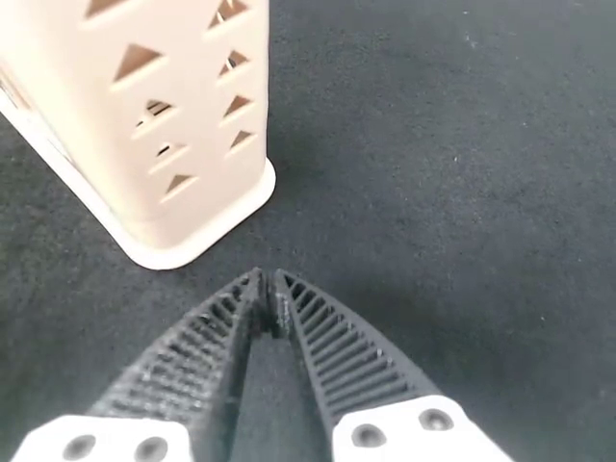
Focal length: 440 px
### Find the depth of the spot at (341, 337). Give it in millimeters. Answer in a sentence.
Seen from the camera, the spot at (341, 337) lies at a depth of 102 mm.

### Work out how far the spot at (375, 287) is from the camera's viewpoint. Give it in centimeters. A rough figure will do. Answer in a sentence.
The estimated depth of the spot at (375, 287) from the camera is 17 cm.

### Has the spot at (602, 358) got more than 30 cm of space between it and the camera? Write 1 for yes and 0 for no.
0

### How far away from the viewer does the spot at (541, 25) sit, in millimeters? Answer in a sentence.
The spot at (541, 25) appears at a camera distance of 252 mm.

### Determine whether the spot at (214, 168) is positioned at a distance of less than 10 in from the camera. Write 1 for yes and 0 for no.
1

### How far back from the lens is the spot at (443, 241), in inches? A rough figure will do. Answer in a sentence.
From where the picture was taken, the spot at (443, 241) is about 7 in away.

